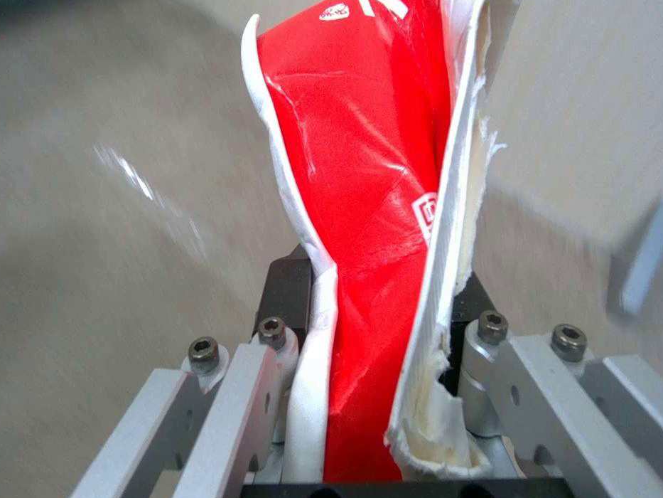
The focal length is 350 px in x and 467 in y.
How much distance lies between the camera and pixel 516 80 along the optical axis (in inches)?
23.88

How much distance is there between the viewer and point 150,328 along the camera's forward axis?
46.0 cm

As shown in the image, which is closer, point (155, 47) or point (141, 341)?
point (141, 341)

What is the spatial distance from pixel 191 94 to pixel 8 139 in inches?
12.88

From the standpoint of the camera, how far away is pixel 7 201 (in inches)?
20.98

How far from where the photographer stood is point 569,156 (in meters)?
0.62

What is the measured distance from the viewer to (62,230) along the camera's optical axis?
20.48 inches

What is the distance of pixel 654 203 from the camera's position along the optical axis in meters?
0.58

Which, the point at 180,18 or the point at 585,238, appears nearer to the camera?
the point at 585,238

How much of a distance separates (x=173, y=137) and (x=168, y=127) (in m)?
0.03

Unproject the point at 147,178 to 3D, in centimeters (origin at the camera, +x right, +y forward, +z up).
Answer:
(-32.5, 61.0, 9.3)

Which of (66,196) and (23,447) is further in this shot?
(66,196)

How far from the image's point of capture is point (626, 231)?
62.4 cm

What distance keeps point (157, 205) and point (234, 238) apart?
14.0cm

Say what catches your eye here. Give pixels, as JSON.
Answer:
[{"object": "garbage", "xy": [365, 208]}]

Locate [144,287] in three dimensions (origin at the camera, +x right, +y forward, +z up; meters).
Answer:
(-0.266, 0.492, -0.041)

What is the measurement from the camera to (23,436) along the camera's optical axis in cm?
36.6

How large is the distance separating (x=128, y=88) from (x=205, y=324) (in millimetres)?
509
